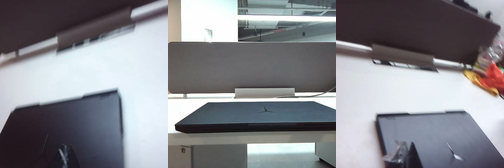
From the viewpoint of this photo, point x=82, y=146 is 34.0 cm away.
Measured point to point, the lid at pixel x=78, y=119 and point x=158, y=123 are 17.6 cm apart.
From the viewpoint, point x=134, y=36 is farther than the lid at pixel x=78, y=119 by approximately 18.0 cm.
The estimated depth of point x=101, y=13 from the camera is 69.2 cm.
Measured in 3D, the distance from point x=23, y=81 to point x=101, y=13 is 45.1 cm.
